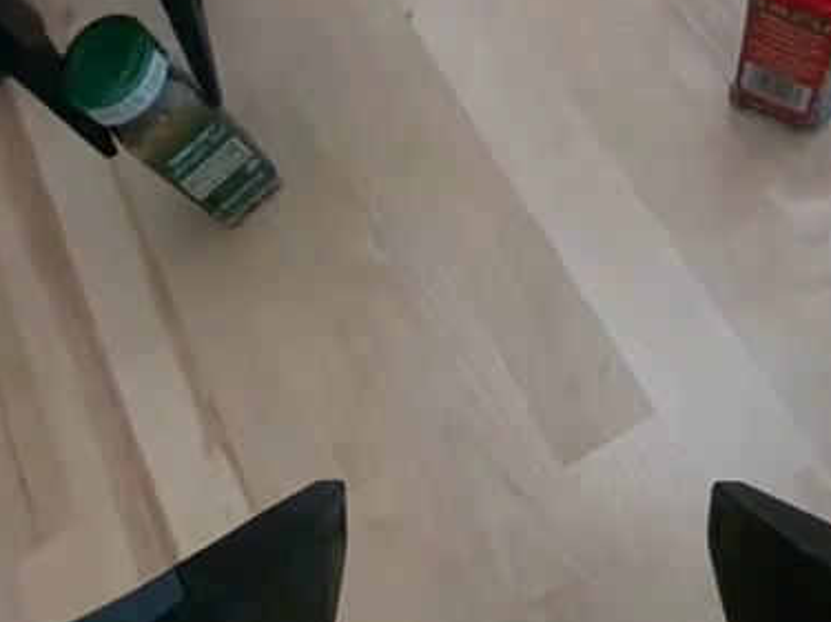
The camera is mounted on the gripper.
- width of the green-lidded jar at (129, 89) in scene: 4 centimeters
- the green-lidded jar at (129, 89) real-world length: 11 centimeters
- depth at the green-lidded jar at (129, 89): 29 centimeters
